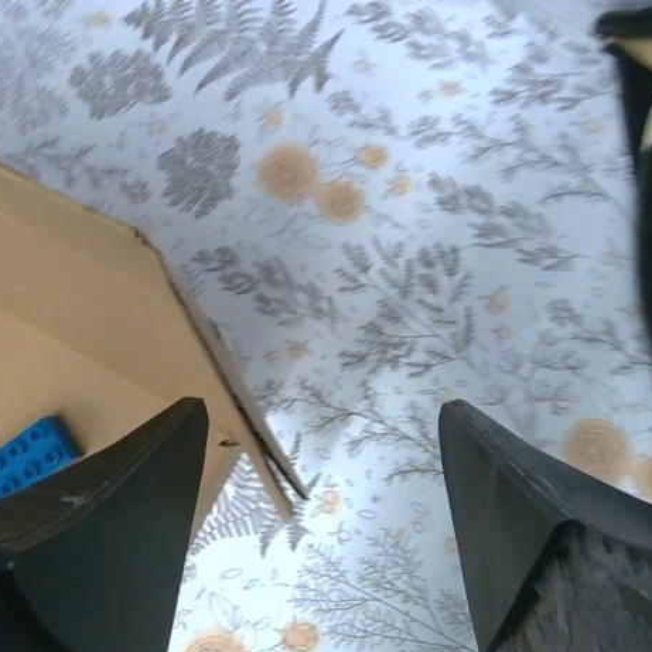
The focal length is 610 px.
Distance between end-effector fingertips and the small blue brick (centimeters)?

Around 28.2cm

